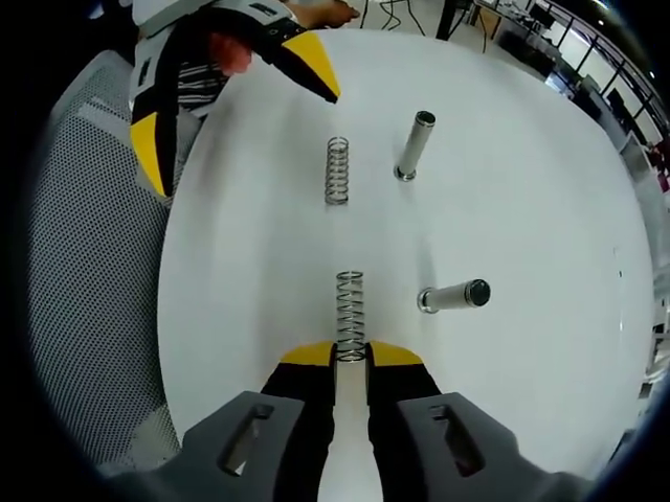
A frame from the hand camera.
The real width of the spring at pixel x=350, y=281 is roughly 1.5 centimeters.
The picture puts the spring at pixel x=350, y=281 at a depth of 13.3 centimeters.
